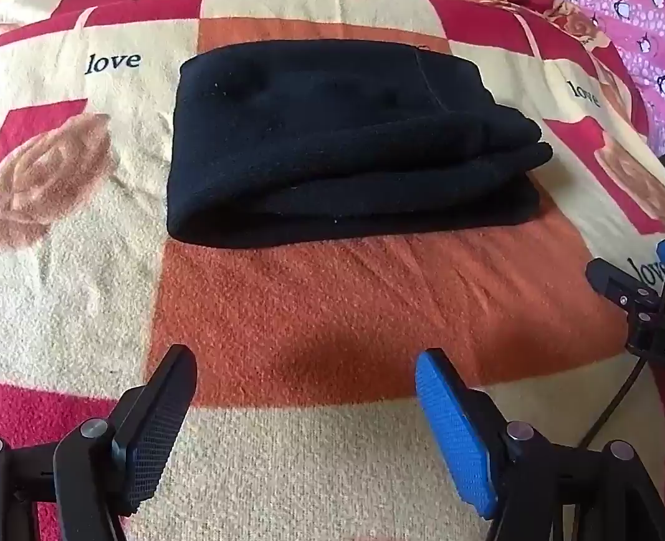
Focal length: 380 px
distance camera to the folded black pants located at (346, 153): 6.0 in
sensor-to-blanket located at (59, 289) distance: 5.8 in
straight-line distance the folded black pants located at (346, 153) to the blanket located at (59, 289): 5.7 in
more remote of point (498, 269) and point (531, 10): point (531, 10)
point (570, 331) camera distance: 6.7 in
camera range to point (608, 259): 8.3 in
distance from camera to point (48, 242): 6.3 in
